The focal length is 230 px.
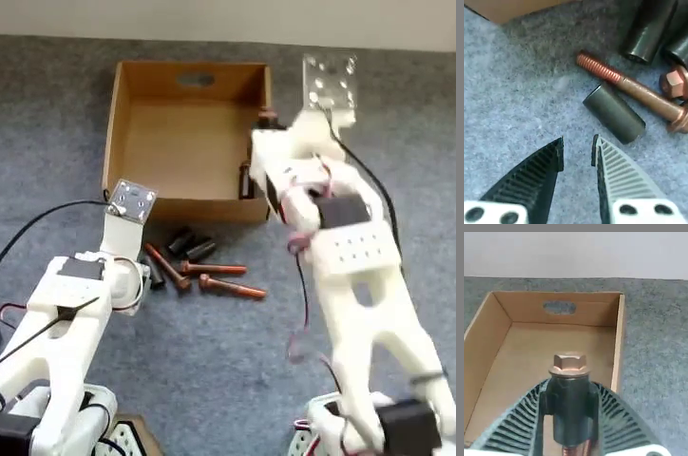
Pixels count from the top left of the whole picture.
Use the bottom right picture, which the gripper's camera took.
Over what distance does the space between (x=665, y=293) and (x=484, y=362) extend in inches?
11.64

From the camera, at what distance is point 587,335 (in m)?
0.351

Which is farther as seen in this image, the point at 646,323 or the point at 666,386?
the point at 646,323

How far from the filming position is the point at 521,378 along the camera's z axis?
330 mm

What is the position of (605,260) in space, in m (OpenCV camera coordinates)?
(0.051, -0.146, 0.395)

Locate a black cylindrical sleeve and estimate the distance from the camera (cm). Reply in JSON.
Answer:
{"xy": [568, 411], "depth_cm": 11.6}

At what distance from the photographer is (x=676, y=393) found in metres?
0.262

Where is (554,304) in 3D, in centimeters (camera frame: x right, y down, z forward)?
(-3.7, -6.7, 39.6)

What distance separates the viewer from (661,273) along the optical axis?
383 millimetres

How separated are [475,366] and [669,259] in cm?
33.7

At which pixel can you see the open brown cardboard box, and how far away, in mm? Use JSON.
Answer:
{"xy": [619, 338], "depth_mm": 249}

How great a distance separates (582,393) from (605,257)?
330mm

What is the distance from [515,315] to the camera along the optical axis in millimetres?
377

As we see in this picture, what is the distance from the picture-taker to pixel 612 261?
1.289 ft

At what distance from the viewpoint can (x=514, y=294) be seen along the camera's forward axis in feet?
1.116

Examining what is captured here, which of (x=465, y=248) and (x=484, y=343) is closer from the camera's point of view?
(x=484, y=343)

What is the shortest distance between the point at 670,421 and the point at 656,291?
0.215 meters

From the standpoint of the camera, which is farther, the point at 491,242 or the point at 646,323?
the point at 491,242

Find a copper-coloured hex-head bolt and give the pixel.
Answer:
[568, 363]

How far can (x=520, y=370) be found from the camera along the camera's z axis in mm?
340
